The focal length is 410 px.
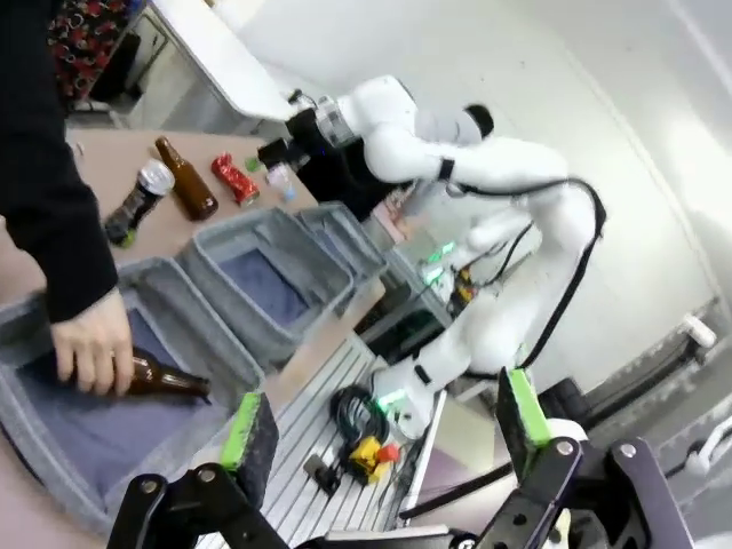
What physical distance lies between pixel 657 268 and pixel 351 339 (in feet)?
9.99

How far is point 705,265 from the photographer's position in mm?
2772

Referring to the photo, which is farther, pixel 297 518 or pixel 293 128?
pixel 293 128

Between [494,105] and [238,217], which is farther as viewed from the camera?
[494,105]

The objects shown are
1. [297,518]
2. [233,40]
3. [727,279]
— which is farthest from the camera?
[727,279]

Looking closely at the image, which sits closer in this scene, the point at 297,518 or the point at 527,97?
the point at 297,518

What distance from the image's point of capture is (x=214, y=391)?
0.50m

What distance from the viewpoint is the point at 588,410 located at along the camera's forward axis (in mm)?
2474

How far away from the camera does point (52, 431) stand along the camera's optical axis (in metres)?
0.30

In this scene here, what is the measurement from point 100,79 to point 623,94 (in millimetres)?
3584

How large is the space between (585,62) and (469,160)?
2.85 meters

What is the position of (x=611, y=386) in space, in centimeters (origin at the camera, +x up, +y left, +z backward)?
(-96.3, -220.7, -326.3)

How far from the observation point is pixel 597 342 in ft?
10.72

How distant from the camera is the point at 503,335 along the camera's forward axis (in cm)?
85.9

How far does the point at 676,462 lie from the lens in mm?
2067

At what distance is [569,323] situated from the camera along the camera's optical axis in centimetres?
330.1

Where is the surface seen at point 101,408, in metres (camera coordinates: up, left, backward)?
(-0.138, 0.288, -0.367)

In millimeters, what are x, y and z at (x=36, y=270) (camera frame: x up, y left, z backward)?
(12, 401, -385)

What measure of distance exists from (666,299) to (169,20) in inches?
154.89

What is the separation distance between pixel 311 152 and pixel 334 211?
34.0 centimetres

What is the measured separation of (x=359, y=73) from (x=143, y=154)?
2.85 m

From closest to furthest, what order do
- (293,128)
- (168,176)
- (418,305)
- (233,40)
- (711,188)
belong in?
(168,176), (293,128), (233,40), (418,305), (711,188)

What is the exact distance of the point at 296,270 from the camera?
815 mm
